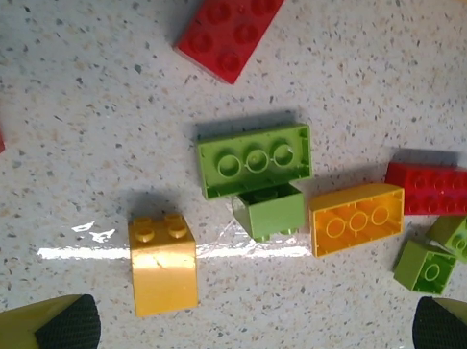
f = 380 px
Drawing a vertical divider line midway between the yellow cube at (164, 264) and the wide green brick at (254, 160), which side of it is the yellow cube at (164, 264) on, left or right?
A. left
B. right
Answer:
A
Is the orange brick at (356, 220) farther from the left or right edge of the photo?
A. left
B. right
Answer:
A
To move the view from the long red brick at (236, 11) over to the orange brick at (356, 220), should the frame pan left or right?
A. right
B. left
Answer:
A
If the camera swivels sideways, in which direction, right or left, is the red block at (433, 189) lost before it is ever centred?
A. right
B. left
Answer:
B
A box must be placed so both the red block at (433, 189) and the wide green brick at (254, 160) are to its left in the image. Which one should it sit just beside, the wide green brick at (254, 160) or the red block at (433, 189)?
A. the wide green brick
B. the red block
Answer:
B
